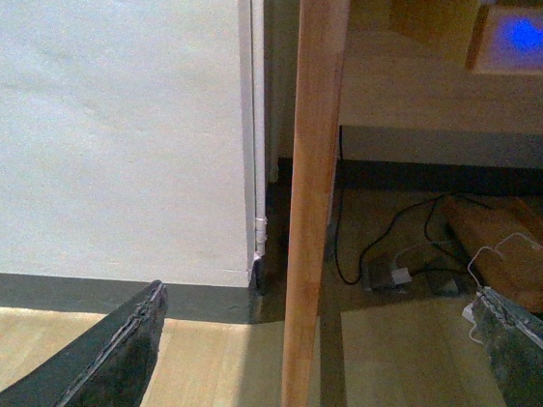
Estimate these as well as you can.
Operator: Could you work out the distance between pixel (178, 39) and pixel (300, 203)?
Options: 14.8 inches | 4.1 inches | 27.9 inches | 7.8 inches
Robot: 14.8 inches
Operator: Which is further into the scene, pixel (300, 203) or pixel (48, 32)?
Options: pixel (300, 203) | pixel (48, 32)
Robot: pixel (48, 32)
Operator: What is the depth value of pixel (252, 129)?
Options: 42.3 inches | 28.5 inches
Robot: 28.5 inches
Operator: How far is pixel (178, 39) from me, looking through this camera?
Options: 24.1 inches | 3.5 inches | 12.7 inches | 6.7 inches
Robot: 24.1 inches
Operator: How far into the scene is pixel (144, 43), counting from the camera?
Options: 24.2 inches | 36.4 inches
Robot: 24.2 inches
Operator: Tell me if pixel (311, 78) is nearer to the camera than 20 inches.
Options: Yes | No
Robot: Yes
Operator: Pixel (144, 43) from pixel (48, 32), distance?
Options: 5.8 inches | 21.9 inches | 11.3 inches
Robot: 5.8 inches
